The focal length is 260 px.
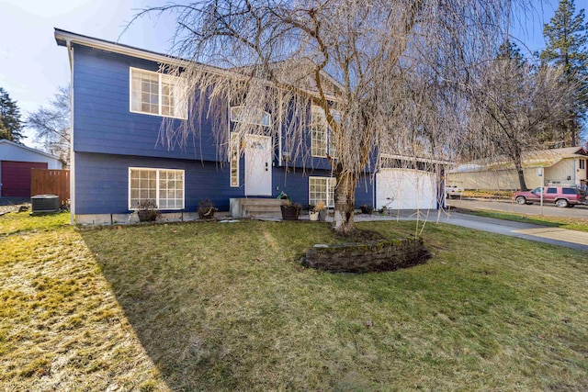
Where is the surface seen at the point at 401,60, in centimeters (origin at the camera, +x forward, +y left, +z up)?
(380, -156, 198)

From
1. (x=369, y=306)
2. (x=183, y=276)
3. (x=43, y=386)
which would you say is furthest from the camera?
(x=183, y=276)

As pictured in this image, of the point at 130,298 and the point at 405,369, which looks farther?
the point at 130,298

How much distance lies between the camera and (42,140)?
28.3m

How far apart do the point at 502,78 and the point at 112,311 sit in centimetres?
615

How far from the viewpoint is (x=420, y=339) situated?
277cm

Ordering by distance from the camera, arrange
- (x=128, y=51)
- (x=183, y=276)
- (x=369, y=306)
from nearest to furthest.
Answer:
(x=369, y=306) < (x=183, y=276) < (x=128, y=51)

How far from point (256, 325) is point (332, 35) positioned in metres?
4.30

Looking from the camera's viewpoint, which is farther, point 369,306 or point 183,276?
point 183,276

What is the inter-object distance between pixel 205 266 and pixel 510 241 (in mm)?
8181

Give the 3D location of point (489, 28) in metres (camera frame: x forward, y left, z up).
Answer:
(3.47, -2.60, 2.24)

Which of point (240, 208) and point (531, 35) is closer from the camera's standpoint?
point (531, 35)

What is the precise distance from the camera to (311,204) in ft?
37.5

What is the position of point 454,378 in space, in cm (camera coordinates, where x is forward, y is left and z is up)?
(225, -138, -158)

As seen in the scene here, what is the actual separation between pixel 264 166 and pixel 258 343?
7.98m

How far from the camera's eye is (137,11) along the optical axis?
12.4 feet

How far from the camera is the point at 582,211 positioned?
15992 millimetres

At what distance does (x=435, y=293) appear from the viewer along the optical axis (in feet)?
12.7

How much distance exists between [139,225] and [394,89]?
721cm

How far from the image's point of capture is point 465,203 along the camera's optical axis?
19.3 m

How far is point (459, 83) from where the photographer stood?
3559 millimetres

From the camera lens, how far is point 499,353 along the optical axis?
2.62 meters

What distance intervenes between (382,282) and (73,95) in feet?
29.9
